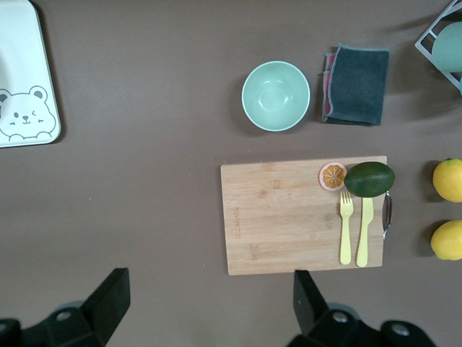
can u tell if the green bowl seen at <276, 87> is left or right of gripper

right

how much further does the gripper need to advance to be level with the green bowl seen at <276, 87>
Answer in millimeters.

Still 380mm.

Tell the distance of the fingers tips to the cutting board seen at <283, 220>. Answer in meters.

0.427m, roughly.

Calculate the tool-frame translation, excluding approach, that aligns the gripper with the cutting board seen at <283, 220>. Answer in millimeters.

It's 118mm right and 82mm down in the gripper's frame.

